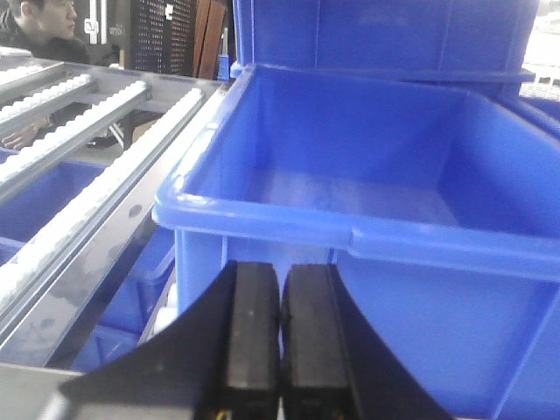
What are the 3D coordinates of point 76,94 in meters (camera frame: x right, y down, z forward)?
(-0.531, -0.275, 1.183)

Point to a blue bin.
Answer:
(367, 210)

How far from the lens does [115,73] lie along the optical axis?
123.8 cm

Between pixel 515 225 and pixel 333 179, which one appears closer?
pixel 515 225

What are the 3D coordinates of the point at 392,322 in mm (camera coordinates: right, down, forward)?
(77, 81, 277)

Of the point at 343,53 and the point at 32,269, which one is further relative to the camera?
the point at 343,53

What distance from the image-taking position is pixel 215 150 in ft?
1.139

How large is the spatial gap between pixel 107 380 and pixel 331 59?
2.109 ft

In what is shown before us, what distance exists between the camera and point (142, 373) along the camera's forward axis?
68 mm

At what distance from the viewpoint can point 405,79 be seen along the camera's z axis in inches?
25.54

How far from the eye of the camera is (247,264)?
115 millimetres

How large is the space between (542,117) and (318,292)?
0.504m

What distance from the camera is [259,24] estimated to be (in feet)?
2.095

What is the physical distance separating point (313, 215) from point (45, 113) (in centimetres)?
96.5

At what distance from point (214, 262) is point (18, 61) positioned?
4.101 ft

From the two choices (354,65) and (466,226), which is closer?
(466,226)

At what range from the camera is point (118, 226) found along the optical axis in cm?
49.1

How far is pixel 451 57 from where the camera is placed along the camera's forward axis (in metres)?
0.635
